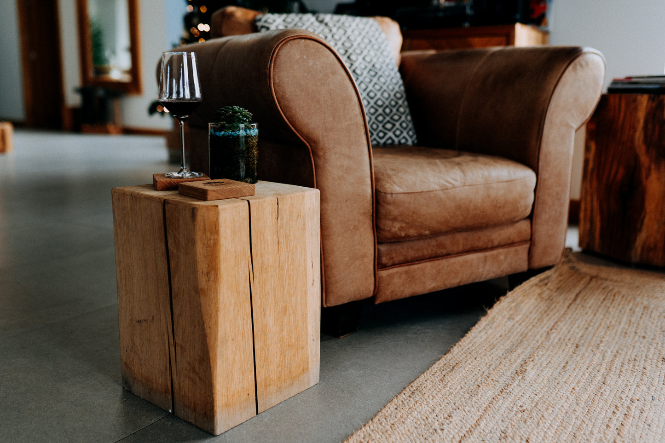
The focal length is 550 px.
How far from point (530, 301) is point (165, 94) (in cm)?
114

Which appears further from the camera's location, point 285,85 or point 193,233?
point 285,85

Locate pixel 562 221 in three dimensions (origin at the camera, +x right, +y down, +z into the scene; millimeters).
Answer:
(693, -1, 1663)

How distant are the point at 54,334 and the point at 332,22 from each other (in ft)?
4.13

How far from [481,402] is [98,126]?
757 centimetres

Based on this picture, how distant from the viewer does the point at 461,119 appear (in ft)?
5.94

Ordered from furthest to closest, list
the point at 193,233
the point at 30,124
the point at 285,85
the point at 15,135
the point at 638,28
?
1. the point at 30,124
2. the point at 15,135
3. the point at 638,28
4. the point at 285,85
5. the point at 193,233

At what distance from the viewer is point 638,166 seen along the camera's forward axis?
199 centimetres

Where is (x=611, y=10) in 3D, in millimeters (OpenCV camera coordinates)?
(1283, -970, 2531)

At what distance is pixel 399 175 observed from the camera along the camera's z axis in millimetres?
1322

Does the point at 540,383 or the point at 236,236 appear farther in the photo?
the point at 540,383

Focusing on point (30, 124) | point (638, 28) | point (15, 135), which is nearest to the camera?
point (638, 28)

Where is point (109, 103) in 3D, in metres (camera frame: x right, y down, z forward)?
(-3.03, -1.61, 7.51)

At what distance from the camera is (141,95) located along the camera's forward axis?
24.3 ft

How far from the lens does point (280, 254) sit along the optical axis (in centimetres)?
104

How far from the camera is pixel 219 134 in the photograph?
3.63 feet

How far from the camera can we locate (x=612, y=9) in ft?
8.30

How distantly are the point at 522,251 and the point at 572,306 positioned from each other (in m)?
0.21

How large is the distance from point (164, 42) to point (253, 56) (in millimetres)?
6227

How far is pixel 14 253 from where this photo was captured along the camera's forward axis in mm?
2029

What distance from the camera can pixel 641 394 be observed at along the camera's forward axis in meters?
1.10

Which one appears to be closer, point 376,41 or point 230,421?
point 230,421

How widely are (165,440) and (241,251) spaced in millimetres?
354
